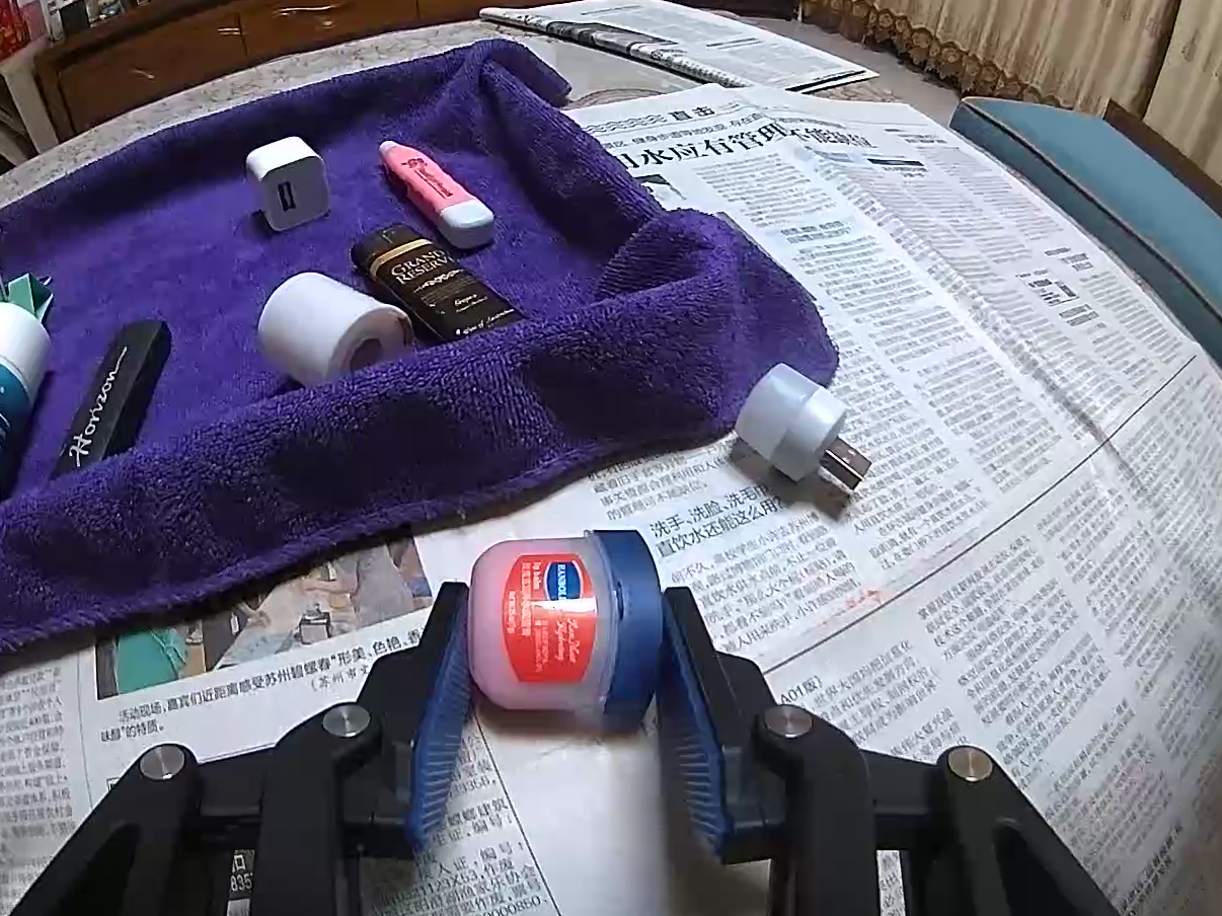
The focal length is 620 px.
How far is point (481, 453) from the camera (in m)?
0.13
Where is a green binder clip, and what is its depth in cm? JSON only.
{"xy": [36, 297], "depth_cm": 18.2}
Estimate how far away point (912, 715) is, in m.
0.11
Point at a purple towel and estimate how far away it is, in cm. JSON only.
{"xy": [656, 320], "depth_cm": 13.5}
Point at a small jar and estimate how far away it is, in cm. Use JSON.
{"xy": [565, 617], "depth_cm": 10.6}
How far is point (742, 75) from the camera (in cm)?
33.3
